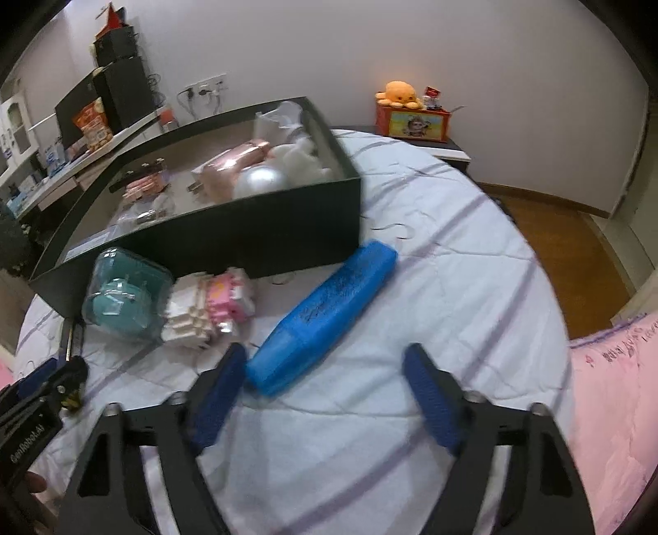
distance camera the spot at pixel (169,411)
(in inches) 2.5 inches.
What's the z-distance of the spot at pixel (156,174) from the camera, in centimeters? 21.9 centimeters.
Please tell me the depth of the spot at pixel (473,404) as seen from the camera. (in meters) 0.064 meters.
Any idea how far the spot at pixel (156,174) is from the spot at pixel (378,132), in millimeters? 1122 millimeters.
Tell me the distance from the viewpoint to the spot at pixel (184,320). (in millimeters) 114 millimeters.
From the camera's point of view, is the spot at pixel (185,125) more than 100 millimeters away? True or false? True.
